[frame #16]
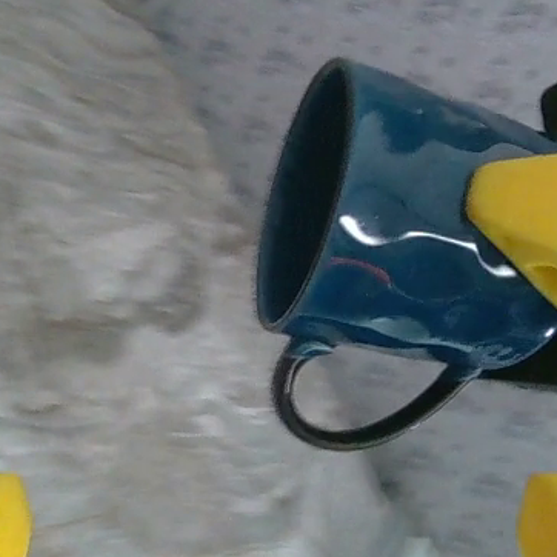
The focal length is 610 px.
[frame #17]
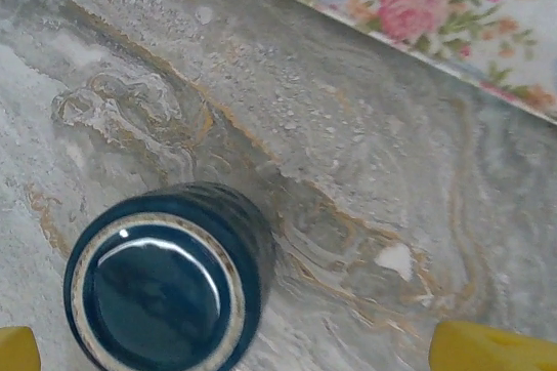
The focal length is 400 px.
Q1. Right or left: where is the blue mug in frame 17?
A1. left

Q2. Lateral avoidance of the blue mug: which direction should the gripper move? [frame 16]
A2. left

